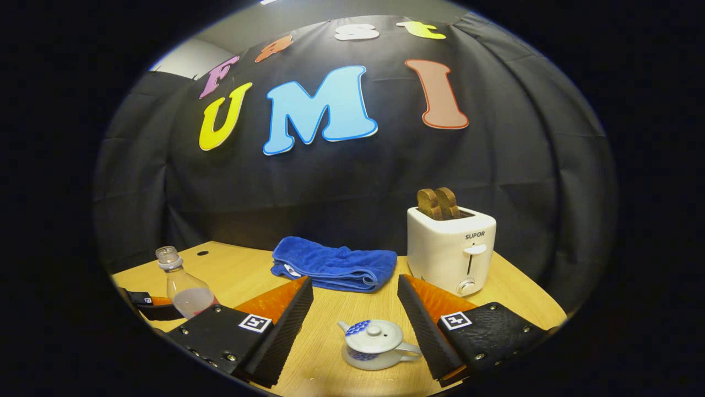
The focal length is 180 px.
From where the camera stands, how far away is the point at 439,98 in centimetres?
39.1

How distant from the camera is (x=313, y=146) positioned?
1.505 feet

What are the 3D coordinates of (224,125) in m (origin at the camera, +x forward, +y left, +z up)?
(0.467, 0.484, 0.332)

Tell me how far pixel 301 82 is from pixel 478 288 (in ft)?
2.550

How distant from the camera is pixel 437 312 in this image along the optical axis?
0.075 m

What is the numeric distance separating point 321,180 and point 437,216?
1.045 ft

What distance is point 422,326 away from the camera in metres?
0.072

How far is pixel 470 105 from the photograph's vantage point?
1.237 ft

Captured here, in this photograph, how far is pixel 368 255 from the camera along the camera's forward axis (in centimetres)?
43.0

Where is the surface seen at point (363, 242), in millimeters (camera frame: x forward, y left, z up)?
(496, -30, -127)

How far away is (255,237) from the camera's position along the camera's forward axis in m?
0.553

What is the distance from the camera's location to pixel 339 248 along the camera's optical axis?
0.488m

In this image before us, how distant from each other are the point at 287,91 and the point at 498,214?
2.650 ft

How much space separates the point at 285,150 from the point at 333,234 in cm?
31.7

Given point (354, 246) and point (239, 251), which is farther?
point (239, 251)

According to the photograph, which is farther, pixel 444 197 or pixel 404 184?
pixel 404 184

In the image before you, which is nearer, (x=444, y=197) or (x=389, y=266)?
(x=444, y=197)
